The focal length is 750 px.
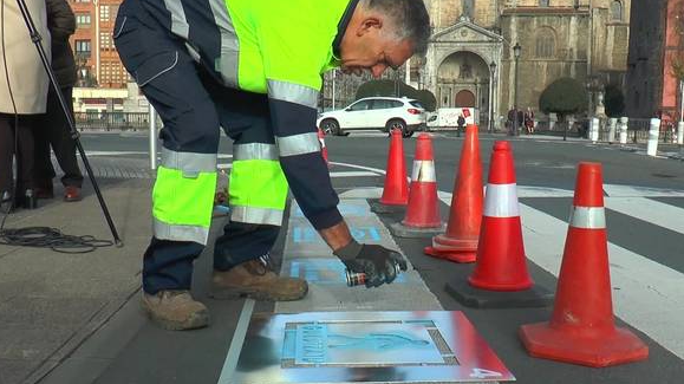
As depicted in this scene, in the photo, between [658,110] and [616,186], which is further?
[658,110]

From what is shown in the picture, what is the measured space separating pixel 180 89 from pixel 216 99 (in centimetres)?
40

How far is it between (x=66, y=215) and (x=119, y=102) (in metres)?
73.2

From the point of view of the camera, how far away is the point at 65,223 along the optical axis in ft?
18.8

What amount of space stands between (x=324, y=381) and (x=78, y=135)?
3.10 meters

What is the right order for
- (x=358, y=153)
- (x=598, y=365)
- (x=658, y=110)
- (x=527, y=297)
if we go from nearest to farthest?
(x=598, y=365) → (x=527, y=297) → (x=358, y=153) → (x=658, y=110)

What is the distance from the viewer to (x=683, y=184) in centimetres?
1001

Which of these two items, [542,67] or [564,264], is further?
[542,67]

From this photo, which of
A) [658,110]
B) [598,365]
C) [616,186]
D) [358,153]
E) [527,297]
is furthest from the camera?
[658,110]

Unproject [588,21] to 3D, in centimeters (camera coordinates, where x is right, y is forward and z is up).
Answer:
(2525, 7605, 1740)

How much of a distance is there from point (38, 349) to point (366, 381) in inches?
50.9

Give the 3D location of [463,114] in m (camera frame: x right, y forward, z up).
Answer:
(6.57, 40.31, 4.21)

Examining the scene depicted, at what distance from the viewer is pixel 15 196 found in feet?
20.4

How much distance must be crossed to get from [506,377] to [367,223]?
3657 millimetres

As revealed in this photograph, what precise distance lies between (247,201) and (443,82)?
76322mm

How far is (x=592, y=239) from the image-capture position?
10.5 ft

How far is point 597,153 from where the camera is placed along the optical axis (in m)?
17.7

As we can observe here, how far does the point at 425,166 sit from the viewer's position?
5917mm

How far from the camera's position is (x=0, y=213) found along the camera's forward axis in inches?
241

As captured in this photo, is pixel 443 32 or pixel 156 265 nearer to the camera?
pixel 156 265

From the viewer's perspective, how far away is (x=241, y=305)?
150 inches

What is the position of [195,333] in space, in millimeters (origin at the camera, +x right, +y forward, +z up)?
(-649, 3344, -629)

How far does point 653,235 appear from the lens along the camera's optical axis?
236 inches
